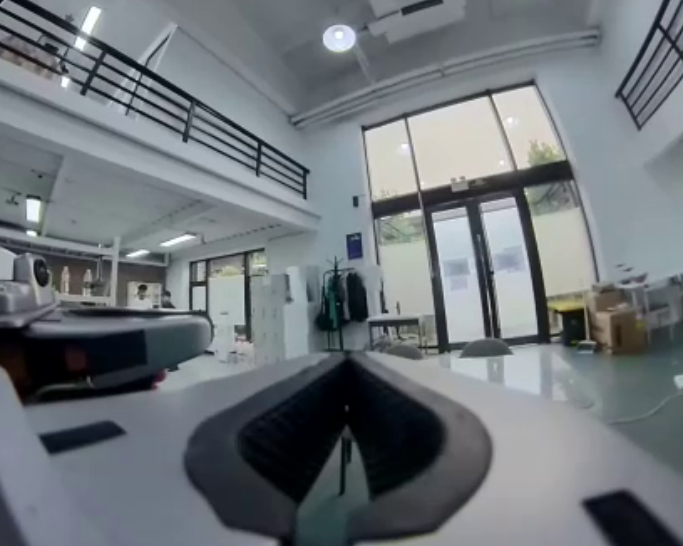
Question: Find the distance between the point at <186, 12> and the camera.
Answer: 2.23 metres

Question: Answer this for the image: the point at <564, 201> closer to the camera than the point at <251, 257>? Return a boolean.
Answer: true

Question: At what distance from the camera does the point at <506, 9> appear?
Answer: 2.47 metres

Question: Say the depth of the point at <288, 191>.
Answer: 3.98 metres

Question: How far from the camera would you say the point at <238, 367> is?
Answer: 4.44 metres

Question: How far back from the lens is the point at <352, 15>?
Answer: 2.98 metres

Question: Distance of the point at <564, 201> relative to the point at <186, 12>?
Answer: 6.76 metres

